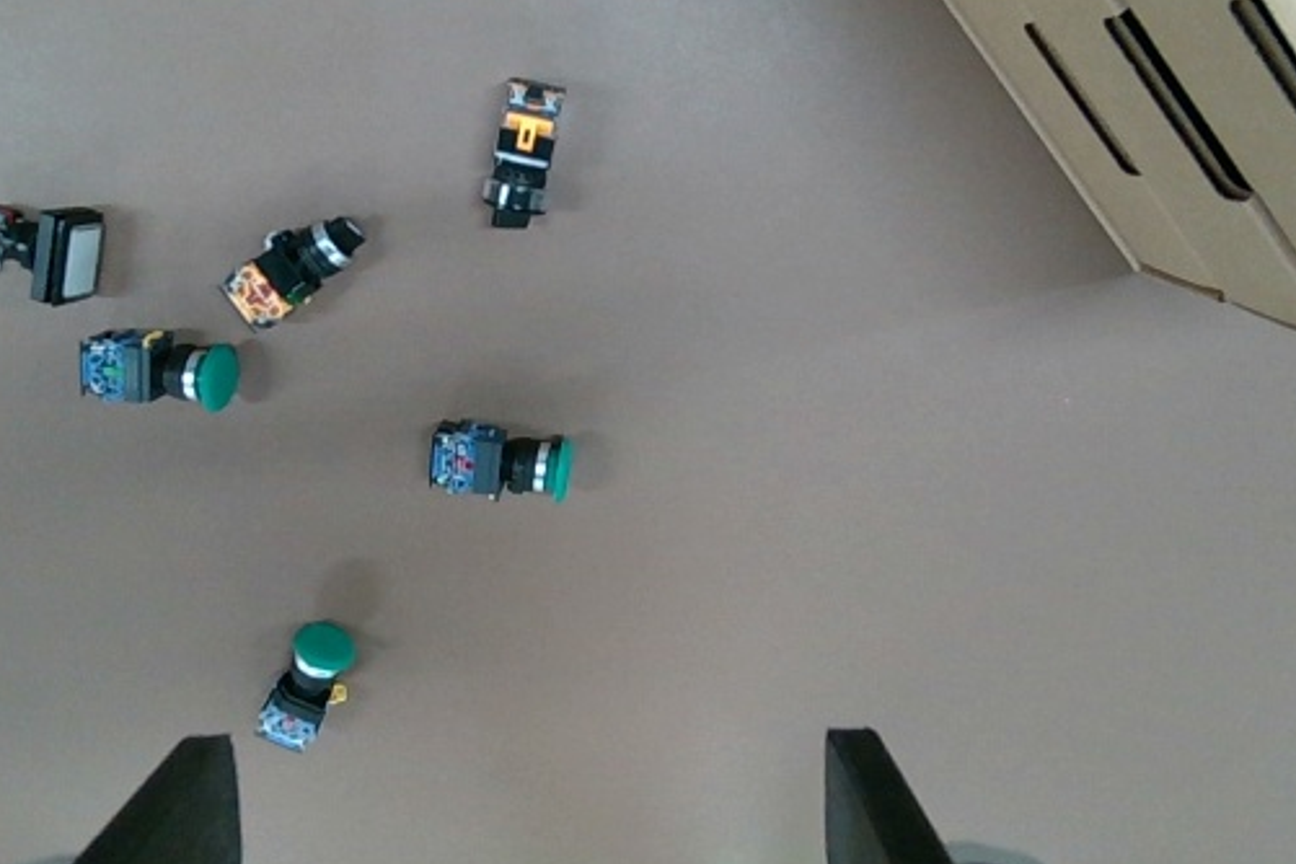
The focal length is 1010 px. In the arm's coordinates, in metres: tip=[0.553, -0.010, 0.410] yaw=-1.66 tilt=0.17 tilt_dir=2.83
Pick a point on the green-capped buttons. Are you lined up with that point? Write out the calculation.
Green-capped buttons: at (472, 459)
Where the gripper would land: (599, 283)
Error right in the image ≈ -0.071 m
Error up in the image ≈ -0.093 m
Image right, in the arm's axes = (cos(yaw), sin(yaw)) = (cos(-1.66), sin(-1.66)) = (-0.089, -0.996)
Image up, in the arm's axes = (-sin(yaw), cos(yaw)) = (0.996, -0.089)
Move = error right * image right + error up * image up = -0.071 * (-0.089, -0.996) + (-0.093) * (0.996, -0.089) = (-0.086, 0.079) m
Goal = tip + move = (0.553, -0.010) + (-0.086, 0.079) = (0.467, 0.069) m
Length of the move = sqrt((-0.086)^2 + 0.079^2) = 0.117 m
Lined up (within 0.02 m)? 0.117 >= 0.02, so no
